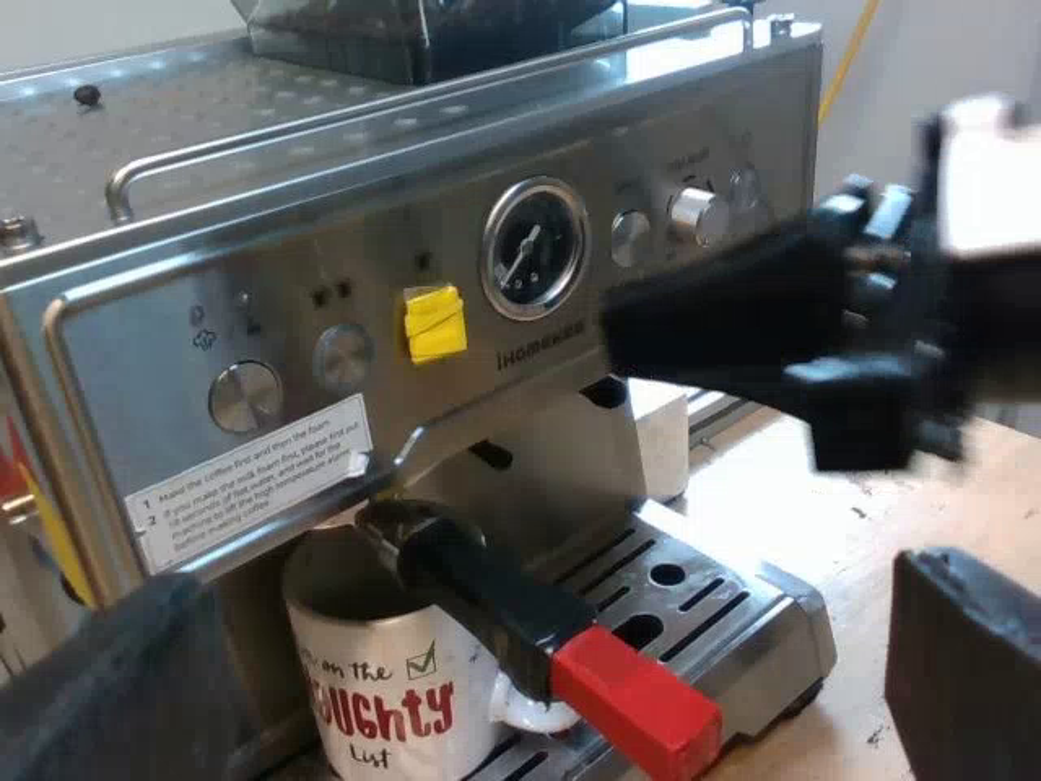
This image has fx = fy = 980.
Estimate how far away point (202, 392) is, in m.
0.245
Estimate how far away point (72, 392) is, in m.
0.221
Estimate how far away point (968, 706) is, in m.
0.099
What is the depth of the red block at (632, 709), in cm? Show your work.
Real size ≈ 2.4 cm
Edges: (608, 739), (666, 669)
Size in pixels = √((666 - 608)² + (739 - 669)²) = 91 px
Distance from the camera = focal length · real size / size in pixels = 980 · 2.4 / 91 = 25.8 cm
